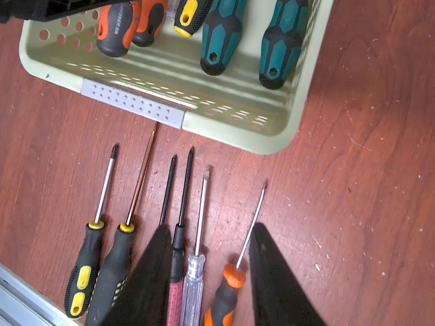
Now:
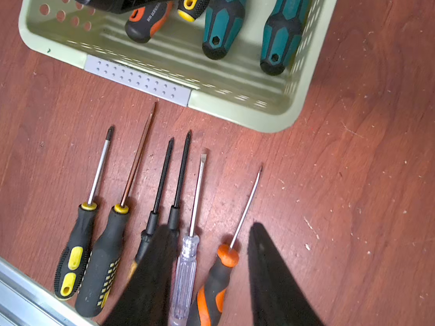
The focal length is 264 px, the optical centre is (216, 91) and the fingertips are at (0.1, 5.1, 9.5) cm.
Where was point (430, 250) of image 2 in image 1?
out of view
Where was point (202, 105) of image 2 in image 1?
[197, 127]
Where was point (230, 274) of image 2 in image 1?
[238, 295]
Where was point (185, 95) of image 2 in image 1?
[179, 117]
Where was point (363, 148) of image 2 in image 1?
[372, 162]
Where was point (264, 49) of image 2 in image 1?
[262, 63]
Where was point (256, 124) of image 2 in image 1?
[251, 146]
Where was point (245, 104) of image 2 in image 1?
[240, 124]
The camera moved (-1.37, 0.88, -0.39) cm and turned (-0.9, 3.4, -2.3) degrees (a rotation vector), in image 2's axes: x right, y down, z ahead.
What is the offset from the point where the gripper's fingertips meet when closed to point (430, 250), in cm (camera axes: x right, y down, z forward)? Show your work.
Same point in image 1: out of view, so can't triangulate
Depth by eye ≈ 20.4 cm
Right of the camera ≈ 16.6 cm
Down from the camera ≈ 11.5 cm
Offset = (right, down, depth) - fingertips = (16.6, 11.5, 20.4) - (0.1, 5.1, 9.5) = (16.5, 6.4, 10.9) cm
Between the fingers? no
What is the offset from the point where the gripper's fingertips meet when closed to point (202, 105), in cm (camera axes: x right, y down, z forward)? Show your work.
Same point in image 1: (197, 127)
Lens distortion: small
Corrected for the turn = (197, 127) rotated by (0.9, -3.4, 2.3) degrees = (180, 122)
Parallax in x = 180 - 202 = -22 px
Pixels from centre = 180 - 216 = -36 px
Depth = (focal length × move right - pixels from centre × move ahead) / parallax = (264 × (-1.37) - (-36) × (-0.39)) / (-22) = (-361.68 - 14.04) / (-22) = -375.72 / (-22) = 17.1 cm
Right of the camera = (x - centre x) × depth / focal length = (202 - 216) × 17.1 / 264 = -0.9 cm
Down from the camera = (y - centre y) × depth / focal length = (105 - 91) × 17.1 / 264 = 0.9 cm
Offset = (right, down, depth) - fingertips = (-0.9, 0.9, 17.1) - (0.1, 5.1, 9.5) = (-1.0, -4.2, 7.6) cm
Between the fingers? no
